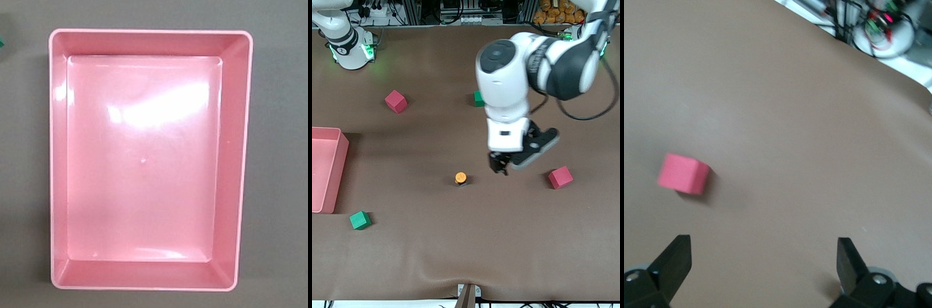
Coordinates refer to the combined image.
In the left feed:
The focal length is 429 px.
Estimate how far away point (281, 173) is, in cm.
62.3
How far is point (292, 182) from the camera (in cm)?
62.5
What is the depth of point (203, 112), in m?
0.61
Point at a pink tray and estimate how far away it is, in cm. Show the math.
Position in the image: (145, 283)
Opposite edges: (147, 289), (151, 31)
Size in the image = √((151 - 147)² + (289 - 31)²) = 258 px
Real size ≈ 32.3 cm
Distance from the camera = focal length × real size / size in the image = 429 × 32.3 / 258 = 53.7 cm
